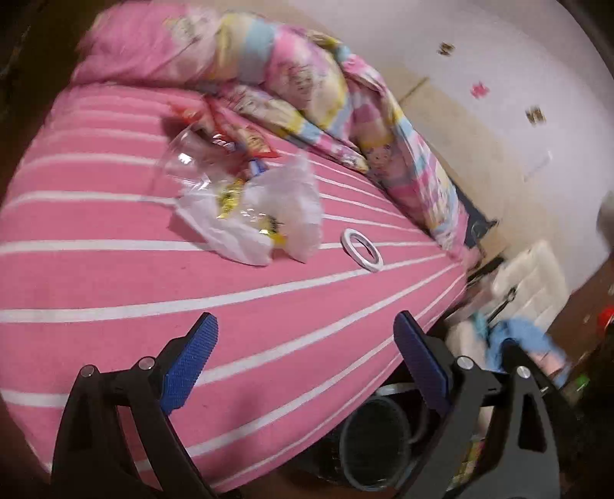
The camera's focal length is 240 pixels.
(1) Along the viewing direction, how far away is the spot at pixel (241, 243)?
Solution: Approximately 256 mm
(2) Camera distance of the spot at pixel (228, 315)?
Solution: Approximately 214 mm
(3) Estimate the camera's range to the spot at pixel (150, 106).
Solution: Approximately 312 mm
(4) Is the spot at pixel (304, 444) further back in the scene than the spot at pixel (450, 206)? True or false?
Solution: False
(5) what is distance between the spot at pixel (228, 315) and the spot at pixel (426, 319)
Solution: Approximately 526 mm
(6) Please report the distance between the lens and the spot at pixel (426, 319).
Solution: Approximately 542 mm
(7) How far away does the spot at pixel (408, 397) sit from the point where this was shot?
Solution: Approximately 936 mm
